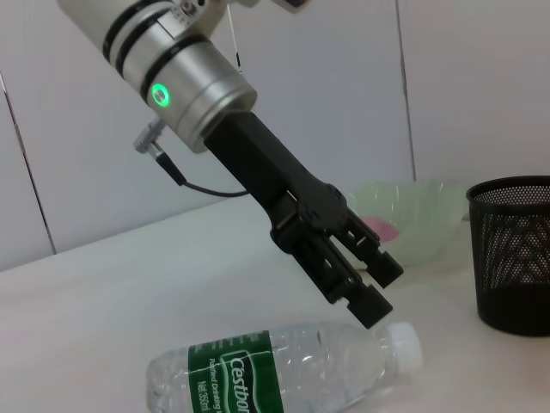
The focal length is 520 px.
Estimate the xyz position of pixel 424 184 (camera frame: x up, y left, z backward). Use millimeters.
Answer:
(29, -180, -656)

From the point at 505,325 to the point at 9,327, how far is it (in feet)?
1.688

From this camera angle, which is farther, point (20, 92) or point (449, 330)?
point (20, 92)

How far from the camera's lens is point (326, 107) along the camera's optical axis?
83.4cm

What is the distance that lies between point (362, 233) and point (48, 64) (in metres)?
0.667

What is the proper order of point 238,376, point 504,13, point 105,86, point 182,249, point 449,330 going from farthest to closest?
point 105,86
point 182,249
point 504,13
point 449,330
point 238,376

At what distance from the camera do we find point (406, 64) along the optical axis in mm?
686

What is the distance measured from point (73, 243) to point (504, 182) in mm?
710

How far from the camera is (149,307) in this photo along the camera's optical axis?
57.4 centimetres

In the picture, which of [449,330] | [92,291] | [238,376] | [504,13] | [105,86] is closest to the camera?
[238,376]

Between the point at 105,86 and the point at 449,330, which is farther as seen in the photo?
the point at 105,86

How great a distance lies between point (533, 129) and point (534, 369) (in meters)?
0.313

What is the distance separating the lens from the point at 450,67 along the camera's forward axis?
637 millimetres

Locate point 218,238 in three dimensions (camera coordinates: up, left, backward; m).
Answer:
(-0.047, 0.094, -0.782)

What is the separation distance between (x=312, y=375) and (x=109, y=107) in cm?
68.6

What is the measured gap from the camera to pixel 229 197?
1.039 meters

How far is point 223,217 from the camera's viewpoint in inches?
35.58

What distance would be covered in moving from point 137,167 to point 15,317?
37.6cm

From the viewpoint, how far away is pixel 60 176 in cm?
86.5

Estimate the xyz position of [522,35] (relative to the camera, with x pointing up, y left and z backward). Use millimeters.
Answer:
(182, -256, -557)

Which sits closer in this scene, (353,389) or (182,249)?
(353,389)

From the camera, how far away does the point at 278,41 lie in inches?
34.58

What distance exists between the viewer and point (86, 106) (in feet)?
2.831
